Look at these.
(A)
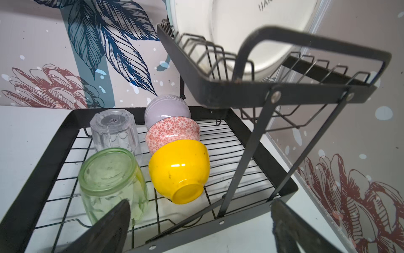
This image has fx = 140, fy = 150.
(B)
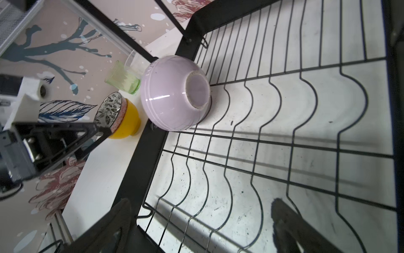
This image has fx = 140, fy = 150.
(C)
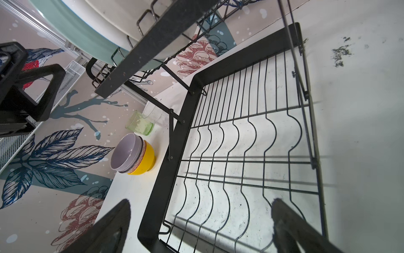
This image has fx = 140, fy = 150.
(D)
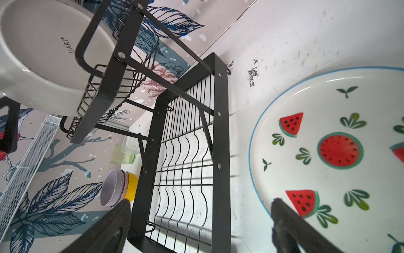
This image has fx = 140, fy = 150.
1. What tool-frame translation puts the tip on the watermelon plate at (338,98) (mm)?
181 mm to the right, 33 mm up, 114 mm forward
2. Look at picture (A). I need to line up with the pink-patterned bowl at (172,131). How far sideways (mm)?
49 mm to the left
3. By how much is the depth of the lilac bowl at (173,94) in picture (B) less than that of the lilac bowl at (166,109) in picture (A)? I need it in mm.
124 mm
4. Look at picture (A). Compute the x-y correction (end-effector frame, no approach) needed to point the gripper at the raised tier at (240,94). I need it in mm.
27 mm to the right, 62 mm up
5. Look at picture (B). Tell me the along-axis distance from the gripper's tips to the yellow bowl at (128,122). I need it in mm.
273 mm
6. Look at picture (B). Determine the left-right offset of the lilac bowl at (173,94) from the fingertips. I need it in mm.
35 mm to the left
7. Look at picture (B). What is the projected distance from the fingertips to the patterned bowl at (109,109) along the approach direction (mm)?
331 mm
